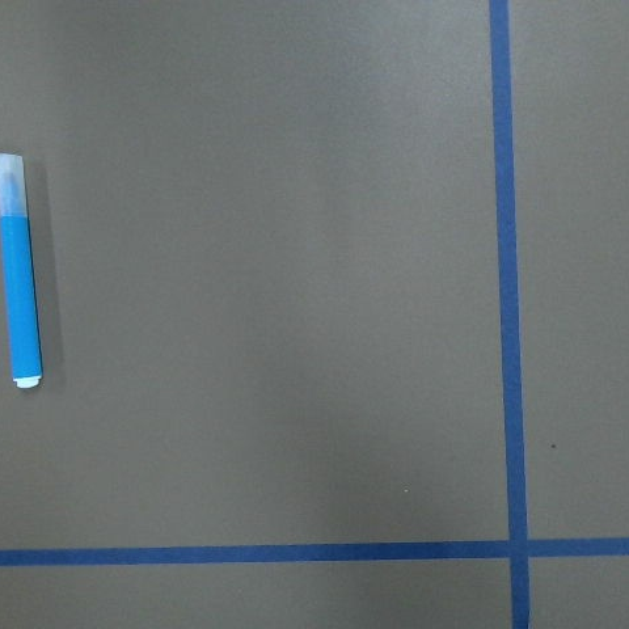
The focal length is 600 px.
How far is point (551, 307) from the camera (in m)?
0.333
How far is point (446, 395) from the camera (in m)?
0.340
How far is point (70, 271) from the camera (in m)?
0.355
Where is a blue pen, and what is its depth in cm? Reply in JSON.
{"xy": [25, 354], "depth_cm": 34.6}
